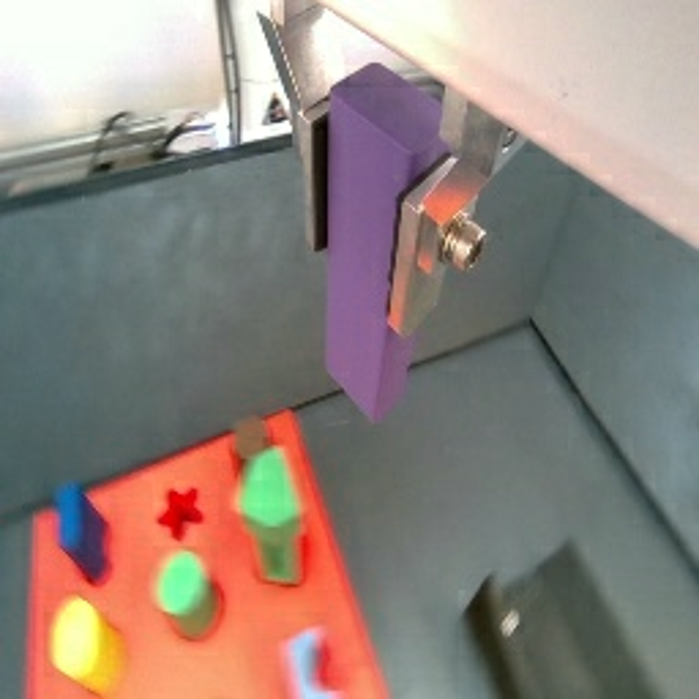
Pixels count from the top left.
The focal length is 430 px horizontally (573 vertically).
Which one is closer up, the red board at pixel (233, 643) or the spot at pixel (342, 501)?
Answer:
the red board at pixel (233, 643)
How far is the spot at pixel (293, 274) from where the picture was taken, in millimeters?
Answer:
463mm
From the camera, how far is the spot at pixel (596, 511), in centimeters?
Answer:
43.5cm
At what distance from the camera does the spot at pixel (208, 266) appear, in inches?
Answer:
17.3in
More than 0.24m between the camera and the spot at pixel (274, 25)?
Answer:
no
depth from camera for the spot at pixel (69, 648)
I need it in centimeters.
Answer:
27.1cm
